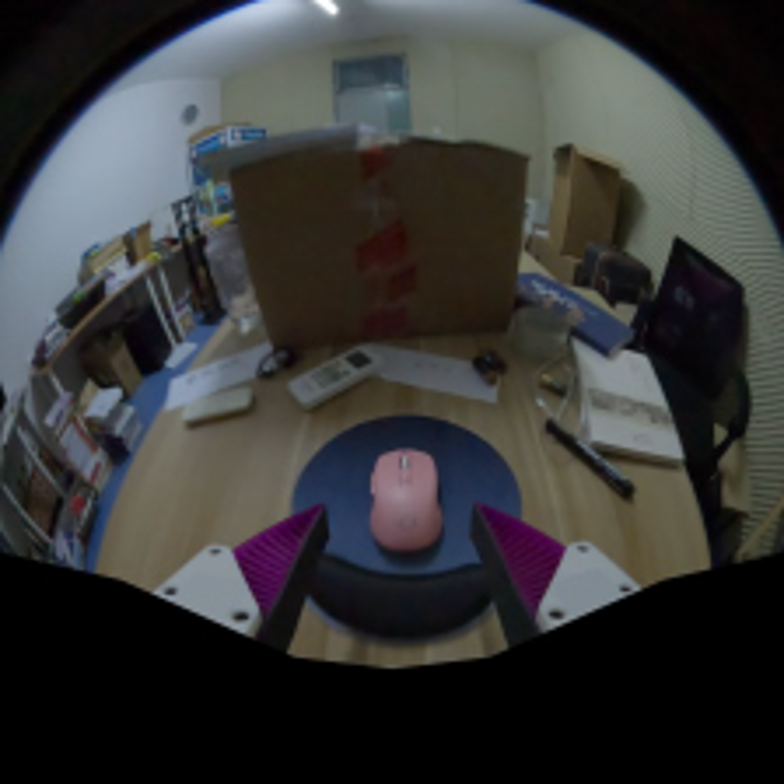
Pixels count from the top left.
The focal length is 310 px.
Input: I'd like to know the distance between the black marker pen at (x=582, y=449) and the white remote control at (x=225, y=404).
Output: 471 mm
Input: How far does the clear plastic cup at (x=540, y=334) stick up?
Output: 52 mm
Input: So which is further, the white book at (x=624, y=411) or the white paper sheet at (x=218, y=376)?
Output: the white paper sheet
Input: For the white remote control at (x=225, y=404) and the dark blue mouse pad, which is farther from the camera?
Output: the white remote control
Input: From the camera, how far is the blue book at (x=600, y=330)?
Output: 459 mm
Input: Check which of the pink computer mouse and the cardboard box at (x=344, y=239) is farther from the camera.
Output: the cardboard box
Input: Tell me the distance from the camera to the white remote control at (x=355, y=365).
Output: 429 mm
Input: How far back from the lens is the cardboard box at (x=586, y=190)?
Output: 1293 mm
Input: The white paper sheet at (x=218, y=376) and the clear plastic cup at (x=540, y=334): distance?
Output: 526 mm
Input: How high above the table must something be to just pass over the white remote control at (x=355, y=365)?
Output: 18 mm
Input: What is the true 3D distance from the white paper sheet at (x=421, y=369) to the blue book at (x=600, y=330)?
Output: 349 mm
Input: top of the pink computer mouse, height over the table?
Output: 42 mm
